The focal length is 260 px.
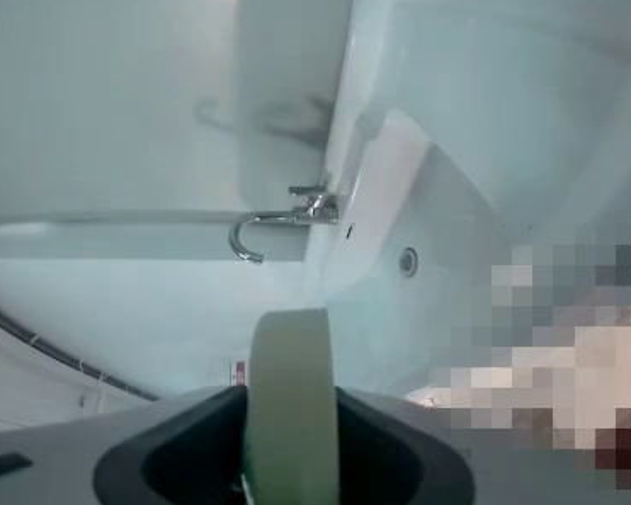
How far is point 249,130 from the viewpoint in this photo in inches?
24.53

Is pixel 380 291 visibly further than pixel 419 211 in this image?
Yes

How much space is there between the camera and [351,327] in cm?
74.2

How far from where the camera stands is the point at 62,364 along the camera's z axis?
4.746 ft

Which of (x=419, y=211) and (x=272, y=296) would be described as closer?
(x=419, y=211)

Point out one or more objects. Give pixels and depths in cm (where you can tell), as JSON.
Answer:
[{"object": "sink", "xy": [529, 67]}, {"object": "soap dish", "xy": [295, 449], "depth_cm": 7.8}]

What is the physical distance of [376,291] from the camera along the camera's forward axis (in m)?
0.70

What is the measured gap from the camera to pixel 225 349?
57.93 inches

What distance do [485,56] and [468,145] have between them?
0.09m

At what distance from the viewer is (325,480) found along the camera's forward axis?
7.5 centimetres

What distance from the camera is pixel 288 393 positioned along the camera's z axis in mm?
85

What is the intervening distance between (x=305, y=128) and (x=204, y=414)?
69.0cm

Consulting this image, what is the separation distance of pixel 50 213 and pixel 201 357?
1306 millimetres

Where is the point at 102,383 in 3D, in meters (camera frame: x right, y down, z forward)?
(-2.283, 1.443, 2.031)

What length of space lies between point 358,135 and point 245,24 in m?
0.34

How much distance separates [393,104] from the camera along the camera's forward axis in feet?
1.27

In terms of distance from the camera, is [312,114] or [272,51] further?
[312,114]

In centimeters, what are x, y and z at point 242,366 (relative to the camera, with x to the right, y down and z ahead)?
(-47.3, 76.1, 156.3)
